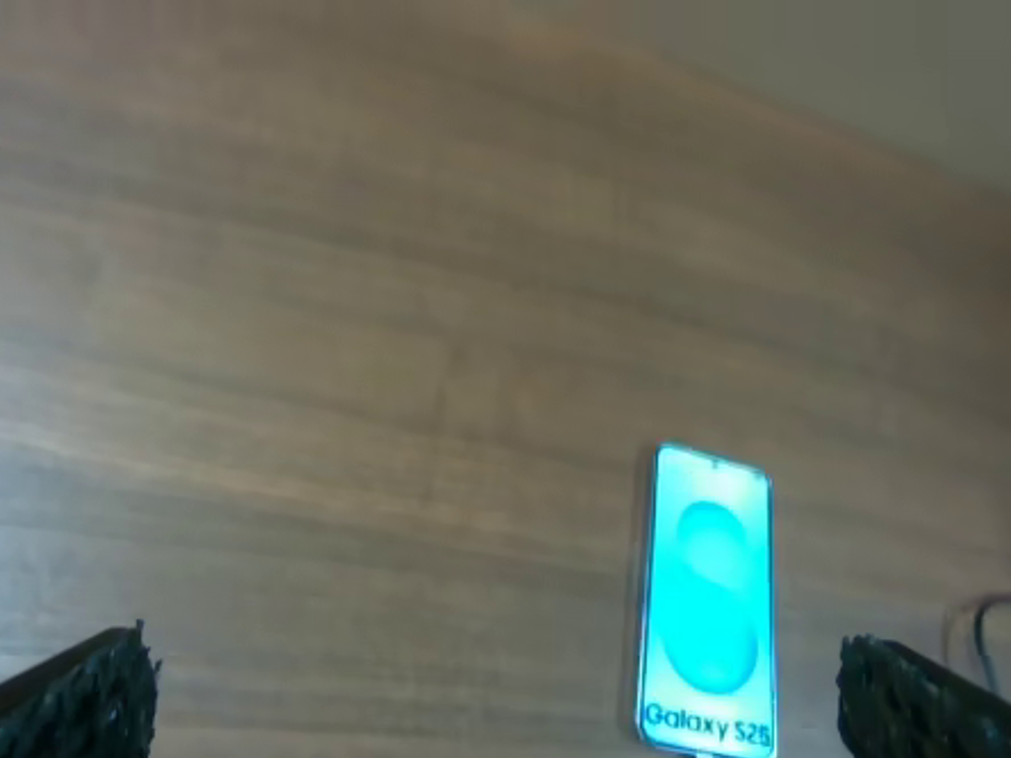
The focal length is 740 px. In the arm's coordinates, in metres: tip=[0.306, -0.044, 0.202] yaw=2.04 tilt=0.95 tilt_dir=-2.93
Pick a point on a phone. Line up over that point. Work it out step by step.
Phone: at (709, 658)
Where the gripper would land: (321, 731)
Error right in the picture ≈ 0.172 m
Error up in the picture ≈ 0.035 m
Picture right, in the arm's axes = (cos(yaw), sin(yaw)) = (cos(2.04), sin(2.04)) = (-0.452, 0.892)
Picture up, in the arm's axes = (-sin(yaw), cos(yaw)) = (-0.892, -0.452)
Move = error right × picture right + error up × picture up = 0.172 × (-0.452, 0.892) + 0.035 × (-0.892, -0.452) = (-0.109, 0.138) m
New position = tip + move = (0.306, -0.044) + (-0.109, 0.138) = (0.197, 0.094) m
Length of the move = √((-0.109)² + 0.138²) = 0.176 m
Lined up before moving (within 0.02 m)? 0.176 ≥ 0.02, so no
